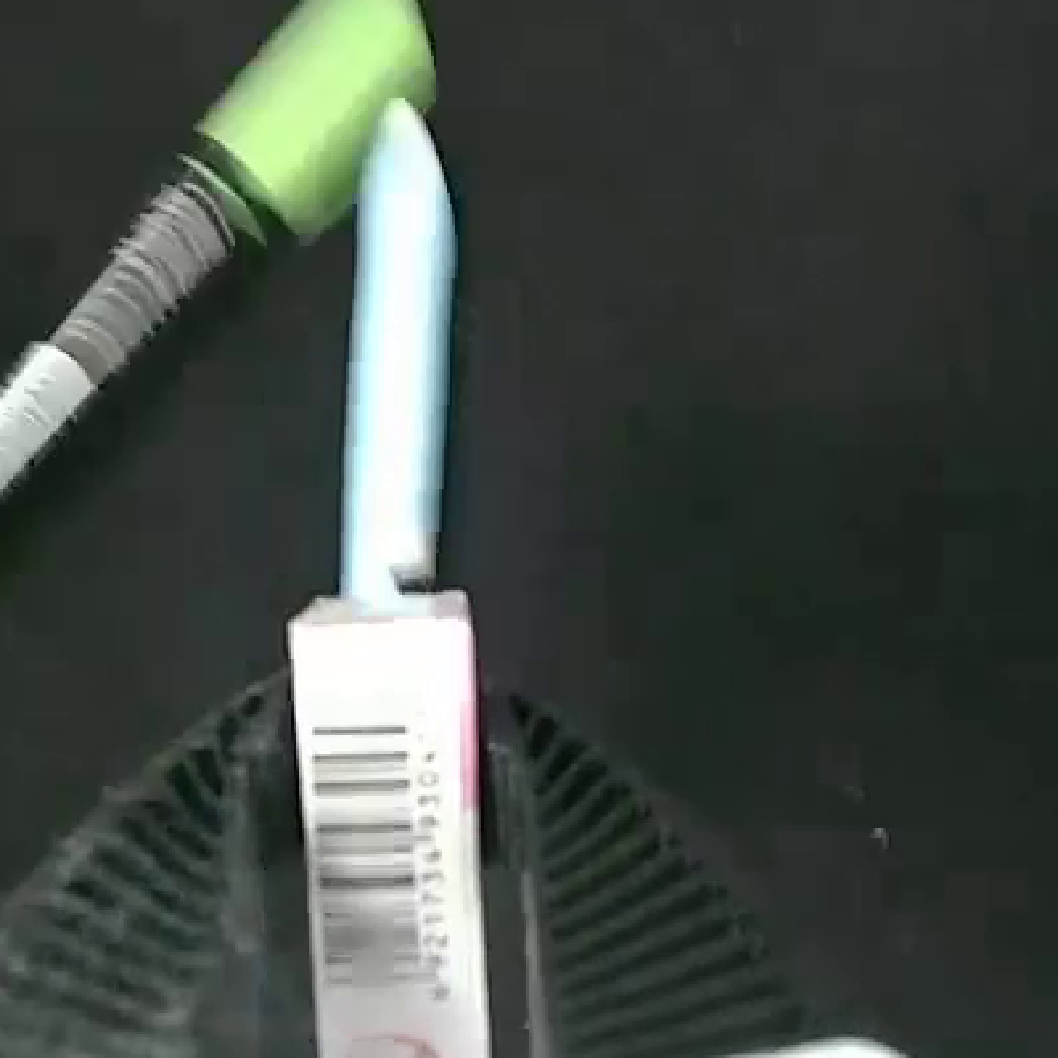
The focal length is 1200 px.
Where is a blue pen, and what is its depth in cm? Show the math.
Pixel: (400, 337)
Edge pixels: (350, 351), (448, 356)
Size in the image = sqrt((448 - 350)^2 + (356 - 351)^2) = 98 px
Physical size: about 1.6 cm
Depth = focal length * physical size / size in the image = 1200 * 1.6 / 98 = 19.6 cm
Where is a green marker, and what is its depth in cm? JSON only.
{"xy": [122, 337], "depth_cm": 19.8}
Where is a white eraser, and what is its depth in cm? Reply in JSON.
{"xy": [387, 866], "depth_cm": 12.5}
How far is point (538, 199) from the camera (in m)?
0.206
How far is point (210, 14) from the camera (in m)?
0.207
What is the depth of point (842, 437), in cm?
20.4
